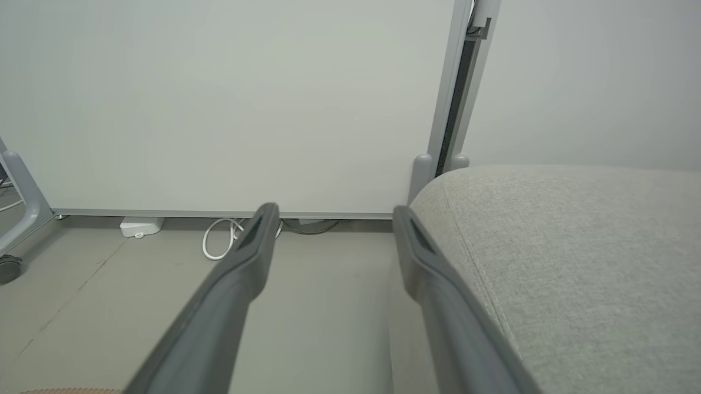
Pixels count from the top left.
Depth to the surface at column 92, row 43, please.
=> 49.3 cm.
Depth to the surface at column 146, row 240, please.
=> 72.2 cm.
Depth to the surface at column 480, row 96, please.
=> 57.8 cm.
Depth to the surface at column 95, row 138, please.
=> 59.3 cm.
Depth to the surface at column 194, row 200, please.
=> 69.0 cm.
Depth to the surface at column 641, row 247, please.
=> 21.7 cm.
Let me know the depth of the surface at column 523, row 101.
=> 58.3 cm.
Find the real distance, not the image one, between the surface at column 95, row 138 and the surface at column 194, row 200.
=> 24.5 cm.
